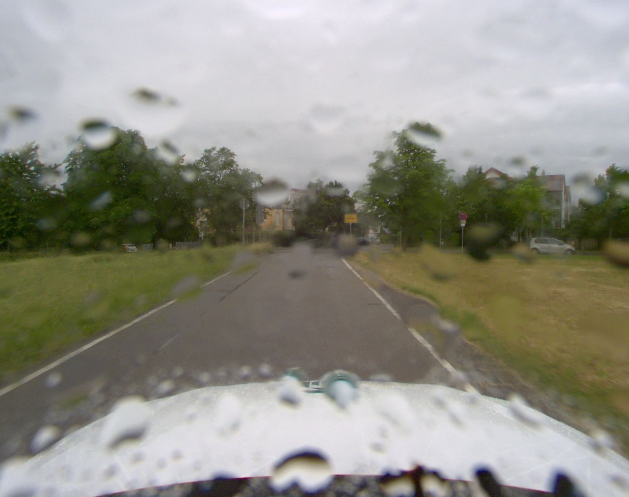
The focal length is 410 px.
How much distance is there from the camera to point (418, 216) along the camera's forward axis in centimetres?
3021

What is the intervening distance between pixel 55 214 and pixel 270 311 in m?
32.2

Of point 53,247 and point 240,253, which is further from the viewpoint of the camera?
point 53,247

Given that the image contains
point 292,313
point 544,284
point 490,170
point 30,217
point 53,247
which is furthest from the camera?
point 490,170

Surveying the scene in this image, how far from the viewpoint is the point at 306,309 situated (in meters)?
7.68

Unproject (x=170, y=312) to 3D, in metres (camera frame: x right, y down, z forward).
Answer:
(-2.69, 1.18, 7.76)

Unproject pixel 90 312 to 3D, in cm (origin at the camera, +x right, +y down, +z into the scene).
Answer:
(-399, 110, 739)

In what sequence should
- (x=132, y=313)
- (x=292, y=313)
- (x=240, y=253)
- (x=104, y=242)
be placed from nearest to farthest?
(x=292, y=313) < (x=132, y=313) < (x=240, y=253) < (x=104, y=242)

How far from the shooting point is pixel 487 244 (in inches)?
1809

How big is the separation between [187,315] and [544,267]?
15264mm

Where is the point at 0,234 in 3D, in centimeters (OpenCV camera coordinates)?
(-2186, -98, 2855)

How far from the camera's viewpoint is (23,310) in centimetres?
680

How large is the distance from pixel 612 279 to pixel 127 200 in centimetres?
3112

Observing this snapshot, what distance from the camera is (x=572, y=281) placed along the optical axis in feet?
37.8

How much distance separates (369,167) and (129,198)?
70.4 ft

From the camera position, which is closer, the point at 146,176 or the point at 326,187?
the point at 146,176

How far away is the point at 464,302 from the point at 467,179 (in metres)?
42.1

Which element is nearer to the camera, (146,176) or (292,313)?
(292,313)

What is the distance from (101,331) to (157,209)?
3524 cm

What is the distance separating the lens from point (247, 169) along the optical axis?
40627 millimetres

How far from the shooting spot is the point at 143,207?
33.1 metres

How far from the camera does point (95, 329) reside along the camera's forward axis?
22.4 feet

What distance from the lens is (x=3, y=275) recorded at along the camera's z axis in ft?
44.0
